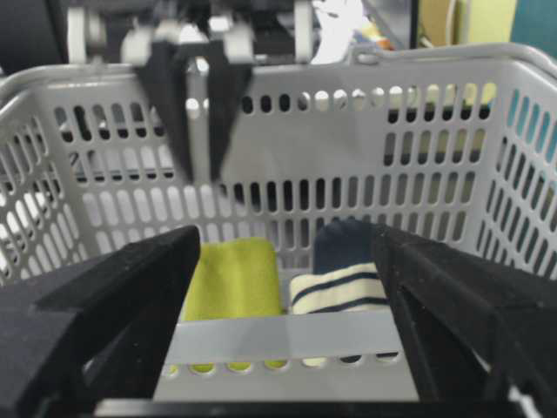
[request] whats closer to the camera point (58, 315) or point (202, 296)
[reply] point (58, 315)
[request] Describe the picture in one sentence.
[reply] Dark gripper fingers reach toward a light grey slotted plastic basket holding a yellow-green item and dark and striped fabric-like items.
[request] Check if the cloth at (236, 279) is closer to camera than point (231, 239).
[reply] yes
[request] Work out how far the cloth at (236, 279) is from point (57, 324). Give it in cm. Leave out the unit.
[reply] 32.4
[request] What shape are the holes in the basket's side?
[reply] Elongated, rounded slots
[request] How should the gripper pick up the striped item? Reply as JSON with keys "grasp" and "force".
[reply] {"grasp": "pinch a raised fold from above", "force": "gentle"}
